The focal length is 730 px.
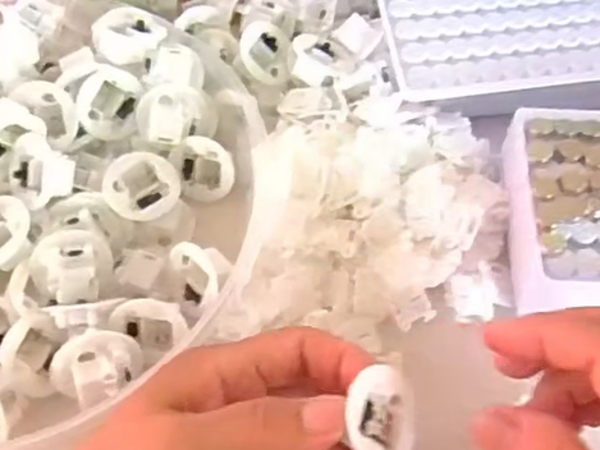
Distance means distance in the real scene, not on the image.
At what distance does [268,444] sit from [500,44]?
0.23 meters

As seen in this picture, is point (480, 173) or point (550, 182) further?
point (480, 173)

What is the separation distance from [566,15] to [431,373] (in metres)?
0.20

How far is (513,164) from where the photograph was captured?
1.091ft

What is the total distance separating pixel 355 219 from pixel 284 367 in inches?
3.67

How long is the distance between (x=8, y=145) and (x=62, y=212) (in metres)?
0.04

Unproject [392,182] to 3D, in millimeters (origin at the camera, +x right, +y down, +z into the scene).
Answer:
(43, -20, 340)

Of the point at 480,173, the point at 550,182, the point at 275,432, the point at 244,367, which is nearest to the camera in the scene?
the point at 275,432

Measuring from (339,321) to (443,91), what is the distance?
123mm

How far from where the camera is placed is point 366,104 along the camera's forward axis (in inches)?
14.31

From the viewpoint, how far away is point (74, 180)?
1.106 ft

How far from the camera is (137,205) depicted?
33.3cm

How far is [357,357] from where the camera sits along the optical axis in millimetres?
264

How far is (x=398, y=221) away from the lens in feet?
1.10

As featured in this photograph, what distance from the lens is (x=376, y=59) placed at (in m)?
0.38

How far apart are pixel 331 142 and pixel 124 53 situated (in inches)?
4.21

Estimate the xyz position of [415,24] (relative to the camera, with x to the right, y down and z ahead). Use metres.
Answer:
(0.059, -0.102, 0.367)

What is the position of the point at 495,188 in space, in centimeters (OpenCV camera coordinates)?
(9.3, -1.7, 34.0)

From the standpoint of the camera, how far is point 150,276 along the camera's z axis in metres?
0.33

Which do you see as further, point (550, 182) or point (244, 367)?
point (550, 182)

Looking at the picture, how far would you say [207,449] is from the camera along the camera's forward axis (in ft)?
0.77

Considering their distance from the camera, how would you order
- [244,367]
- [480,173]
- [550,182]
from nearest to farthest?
[244,367] → [550,182] → [480,173]

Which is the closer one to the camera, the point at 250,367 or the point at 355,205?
the point at 250,367
